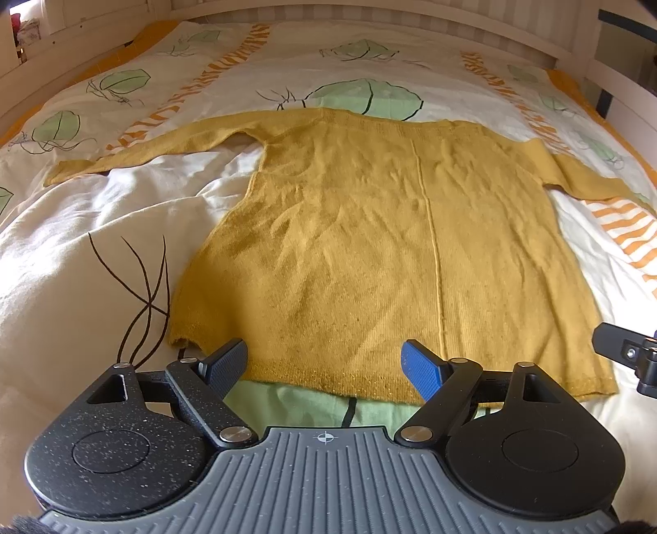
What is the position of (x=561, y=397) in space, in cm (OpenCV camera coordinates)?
(7.0, 3.6, 6.5)

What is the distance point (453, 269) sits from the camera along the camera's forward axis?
0.239 m

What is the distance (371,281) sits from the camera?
9.22 inches

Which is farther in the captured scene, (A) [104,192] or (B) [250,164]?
(B) [250,164]

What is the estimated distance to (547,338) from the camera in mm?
191

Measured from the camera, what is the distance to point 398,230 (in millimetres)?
272

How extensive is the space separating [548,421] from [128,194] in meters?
0.335

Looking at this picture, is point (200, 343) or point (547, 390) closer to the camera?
point (547, 390)

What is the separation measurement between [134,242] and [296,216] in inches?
5.75

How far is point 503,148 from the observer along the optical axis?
1.290 ft

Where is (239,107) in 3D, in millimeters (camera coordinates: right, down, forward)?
(-153, -302, 476)

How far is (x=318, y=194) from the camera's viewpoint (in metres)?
0.299

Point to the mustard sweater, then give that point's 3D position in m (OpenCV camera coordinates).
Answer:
(370, 230), at (0.040, -0.040, 0.269)

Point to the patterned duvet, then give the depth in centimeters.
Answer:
(82, 254), 15.4 centimeters

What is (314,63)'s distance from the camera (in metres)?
0.676

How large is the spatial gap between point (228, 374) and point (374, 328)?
0.401 feet

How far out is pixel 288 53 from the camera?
2.459 ft

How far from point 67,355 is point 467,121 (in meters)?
0.592

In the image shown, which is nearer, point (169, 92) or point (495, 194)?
point (495, 194)
